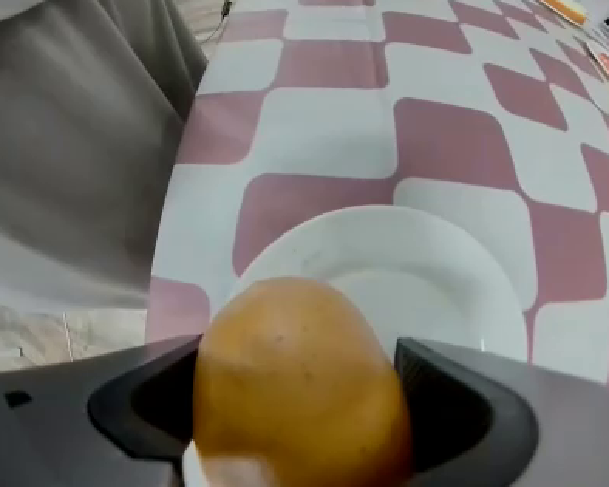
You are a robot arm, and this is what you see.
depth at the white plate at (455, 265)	11.1 centimeters.
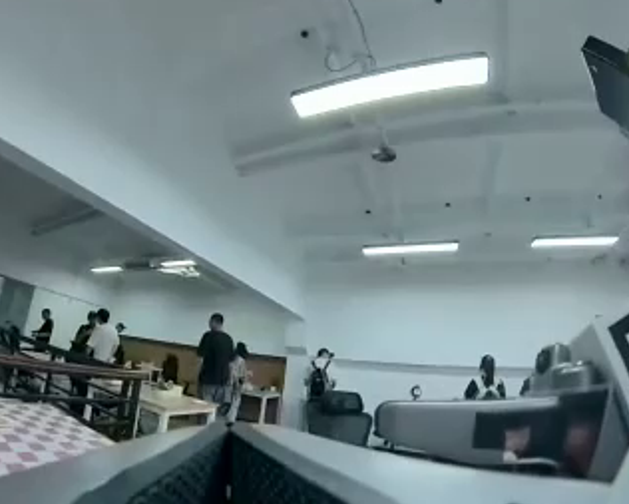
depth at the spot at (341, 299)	522.1 centimeters.
